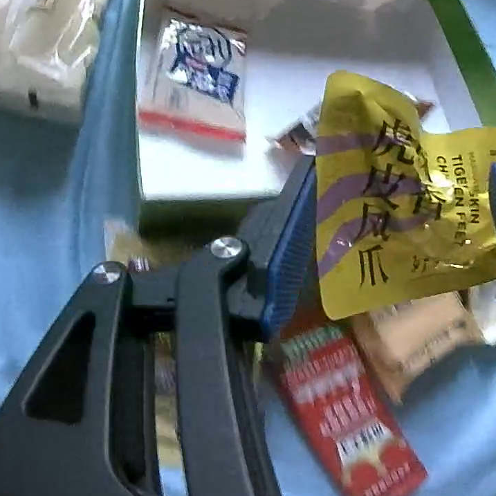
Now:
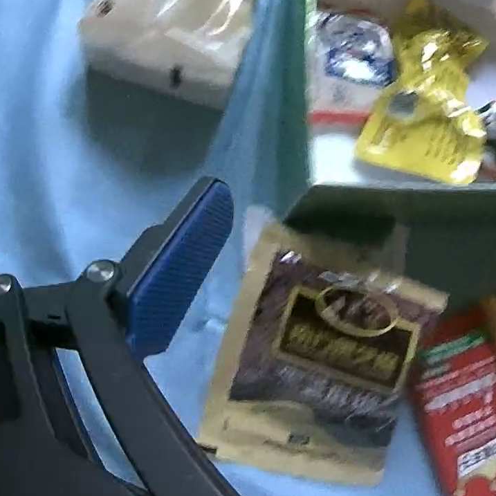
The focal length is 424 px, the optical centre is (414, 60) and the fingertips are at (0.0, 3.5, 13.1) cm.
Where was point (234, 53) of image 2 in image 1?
[79, 74]
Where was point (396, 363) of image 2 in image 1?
[246, 359]
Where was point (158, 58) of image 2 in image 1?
[15, 84]
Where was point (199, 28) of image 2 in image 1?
[46, 53]
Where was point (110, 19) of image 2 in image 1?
out of view
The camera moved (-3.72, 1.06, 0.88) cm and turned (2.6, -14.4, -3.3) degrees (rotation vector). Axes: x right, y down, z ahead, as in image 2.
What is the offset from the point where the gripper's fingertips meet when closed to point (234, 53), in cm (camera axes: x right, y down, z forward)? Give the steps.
In image 1: (79, 74)
Lens distortion: significant, but it mostly cancels in the depth
Corrected for the turn = (79, 74) rotated by (-2.6, 14.4, 3.3) degrees = (225, 76)
Shift in y = 76 − 53 = 23 px
Pixels from centre = 76 − 60 = 16 px
Depth = (focal length × move down − pixels from centre × move ahead) ÷ shift = (424 × 1.06 − 16 × 0.88) ÷ 23 = (449.44 − 14.08) ÷ 23 = 435.36 ÷ 23 = 18.9 cm
Right of the camera ≈ -8.6 cm
Down from the camera ≈ -0.3 cm
Offset = (right, down, depth) − fingertips = (-8.6, -0.3, 18.9) − (0.0, 3.5, 13.1) = (-8.6, -3.8, 5.8) cm
Is that point where the fingertips would close? no
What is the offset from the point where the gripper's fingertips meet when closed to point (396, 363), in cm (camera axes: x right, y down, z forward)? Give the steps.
In image 1: (246, 359)
Lens distortion: too large to triangulate
Estimated depth ≈ 14.3 cm
Right of the camera ≈ -0.7 cm
Down from the camera ≈ 12.6 cm
Offset = (right, down, depth) − fingertips = (-0.7, 12.6, 14.3) − (0.0, 3.5, 13.1) = (-0.7, 9.1, 1.2) cm
Is that point where the fingertips would close? no
